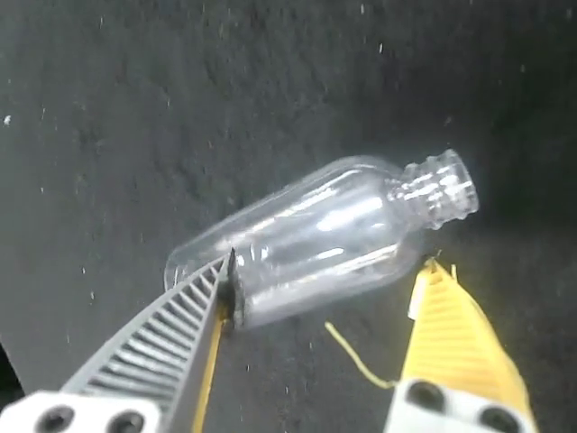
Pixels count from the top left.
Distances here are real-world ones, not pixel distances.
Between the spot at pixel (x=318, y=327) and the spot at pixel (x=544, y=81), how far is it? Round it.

15 cm

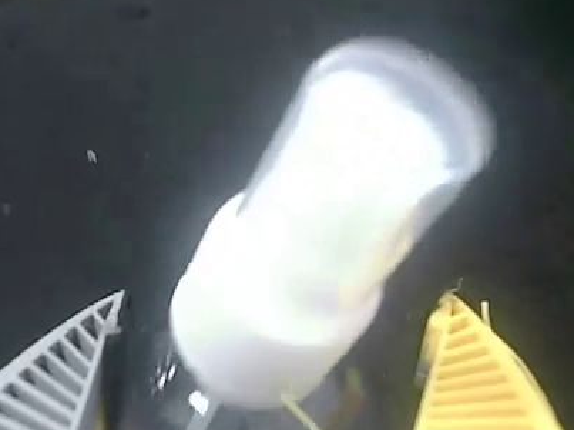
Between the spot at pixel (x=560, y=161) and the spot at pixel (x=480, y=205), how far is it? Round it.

5 cm

